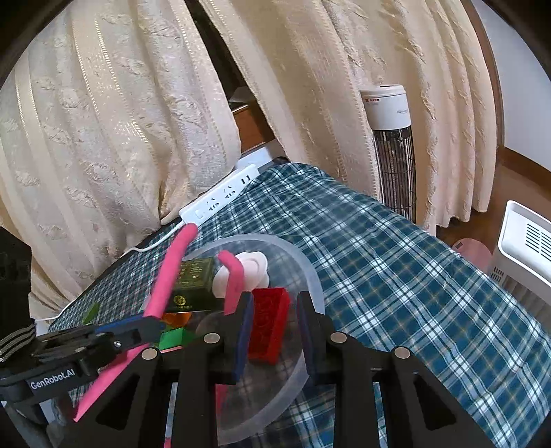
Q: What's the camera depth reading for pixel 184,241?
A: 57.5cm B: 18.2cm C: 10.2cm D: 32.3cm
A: B
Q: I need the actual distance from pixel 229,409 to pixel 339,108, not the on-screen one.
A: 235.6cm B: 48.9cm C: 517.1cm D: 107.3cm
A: B
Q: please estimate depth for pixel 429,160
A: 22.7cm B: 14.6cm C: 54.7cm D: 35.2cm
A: C
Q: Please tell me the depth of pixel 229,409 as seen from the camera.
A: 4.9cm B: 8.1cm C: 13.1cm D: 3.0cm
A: C
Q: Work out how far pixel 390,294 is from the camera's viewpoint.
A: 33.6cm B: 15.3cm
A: B
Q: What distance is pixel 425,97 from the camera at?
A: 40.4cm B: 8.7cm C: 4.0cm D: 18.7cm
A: A
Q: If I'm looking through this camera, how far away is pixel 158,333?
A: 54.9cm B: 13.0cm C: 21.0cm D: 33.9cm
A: B
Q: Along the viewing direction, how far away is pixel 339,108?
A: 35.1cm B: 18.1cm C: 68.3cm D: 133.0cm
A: A
